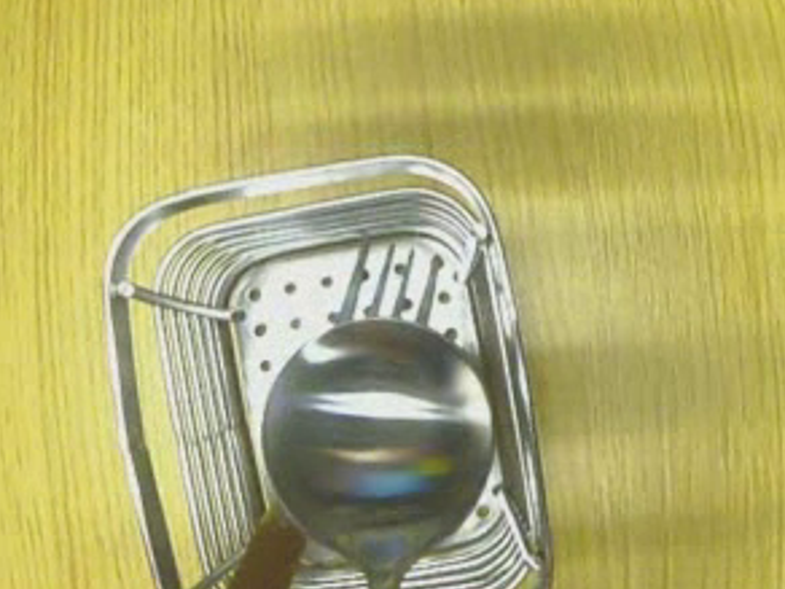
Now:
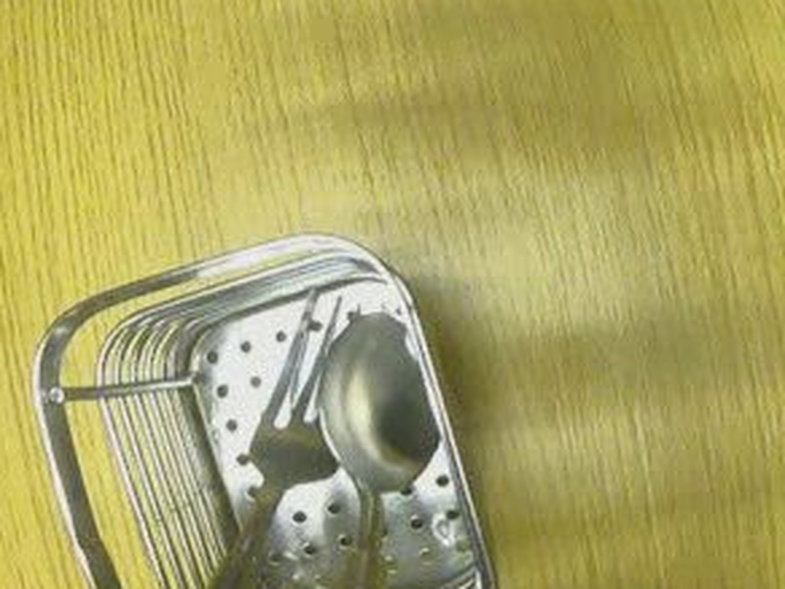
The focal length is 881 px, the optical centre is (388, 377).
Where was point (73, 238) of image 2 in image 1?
[123, 165]
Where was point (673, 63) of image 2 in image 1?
[732, 68]
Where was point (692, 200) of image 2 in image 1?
[735, 199]
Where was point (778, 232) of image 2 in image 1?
out of view
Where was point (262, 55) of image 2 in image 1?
[337, 14]
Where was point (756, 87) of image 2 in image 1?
out of view
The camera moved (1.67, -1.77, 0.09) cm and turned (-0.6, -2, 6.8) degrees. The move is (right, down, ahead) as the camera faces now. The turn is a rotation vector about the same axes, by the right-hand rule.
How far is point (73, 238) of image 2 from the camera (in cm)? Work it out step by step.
Match in image 1: (123, 165)
Lens distortion: too large to triangulate
Depth ≈ 27.2 cm
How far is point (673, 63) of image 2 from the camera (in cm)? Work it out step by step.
Match in image 1: (732, 68)
Lens distortion: too large to triangulate
Depth ≈ 24.1 cm
